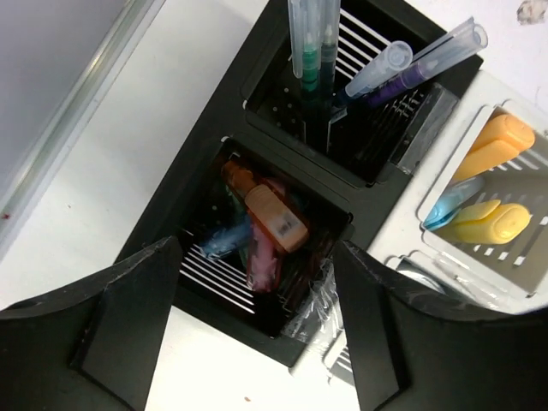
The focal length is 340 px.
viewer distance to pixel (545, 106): 30.7 cm
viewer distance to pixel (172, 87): 28.3 cm
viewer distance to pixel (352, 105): 20.4 cm
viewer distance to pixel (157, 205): 16.5 cm
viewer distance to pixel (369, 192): 17.1 cm
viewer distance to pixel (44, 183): 28.5 cm
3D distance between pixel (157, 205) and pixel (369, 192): 10.6 cm
